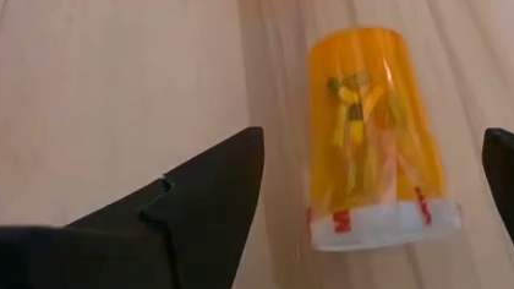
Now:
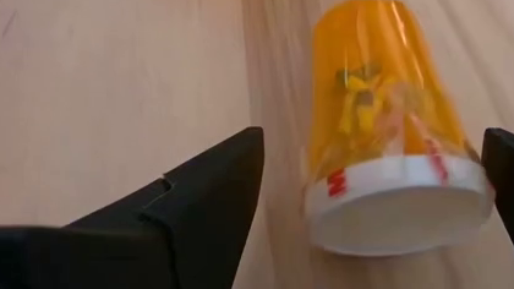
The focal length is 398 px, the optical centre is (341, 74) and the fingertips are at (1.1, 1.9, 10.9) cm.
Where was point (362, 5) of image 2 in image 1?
[361, 33]
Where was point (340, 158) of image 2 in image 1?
[344, 195]
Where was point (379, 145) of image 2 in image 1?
[377, 190]
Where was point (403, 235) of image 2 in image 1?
[391, 240]
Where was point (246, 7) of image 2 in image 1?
out of view
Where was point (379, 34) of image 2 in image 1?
[375, 60]
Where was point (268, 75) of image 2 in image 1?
[265, 73]
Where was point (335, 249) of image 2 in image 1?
[333, 248]
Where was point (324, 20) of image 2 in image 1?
[323, 42]
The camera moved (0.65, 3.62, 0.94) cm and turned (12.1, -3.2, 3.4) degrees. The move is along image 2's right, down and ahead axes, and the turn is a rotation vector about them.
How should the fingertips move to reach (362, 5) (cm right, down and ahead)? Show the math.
In image 1: (361, 33)
Lens distortion: small
With the camera's turn undone = (361, 33) rotated by (-12.1, 3.2, -3.4) degrees = (383, 116)
Parallax in y = 116 - 5 = 111 px
Pixels from centre = 116 - 74 = 42 px
Depth = (focal length * move down - pixels from centre * move ahead) / parallax = (398 * 3.62 - 42 * 0.94) / 111 = (1440.76 - 39.48) / 111 = 1401.28 / 111 = 12.6 cm
Right of the camera = (x - centre x) * depth / focal length = (362 - 341) * 12.6 / 398 = 0.7 cm
Down from the camera = (y - centre y) * depth / focal length = (5 - 74) * 12.6 / 398 = -2.2 cm
From the fingertips = (right, down, depth) - fingertips = (0.7, -2.2, 12.6) - (1.1, 1.9, 10.9) = (-0.4, -4.1, 1.7) cm
Between the fingers? no
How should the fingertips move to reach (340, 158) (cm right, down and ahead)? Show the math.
In image 1: (344, 195)
Lens distortion: small
With the camera's turn undone = (344, 195) rotated by (-12.1, 3.2, -3.4) degrees = (378, 294)
Parallax in y = 294 - 158 = 136 px
Pixels from centre = 294 - 74 = 220 px
Depth = (focal length * move down - pixels from centre * move ahead) / parallax = (398 * 3.62 - 220 * 0.94) / 136 = (1440.76 - 206.8) / 136 = 1233.96 / 136 = 9.1 cm
Right of the camera = (x - centre x) * depth / focal length = (340 - 341) * 9.1 / 398 = 0.0 cm
Down from the camera = (y - centre y) * depth / focal length = (158 - 74) * 9.1 / 398 = 1.9 cm
From the fingertips = (right, down, depth) - fingertips = (0.0, 1.9, 9.1) - (1.1, 1.9, 10.9) = (-1.1, 0.0, -1.8) cm
Between the fingers? yes
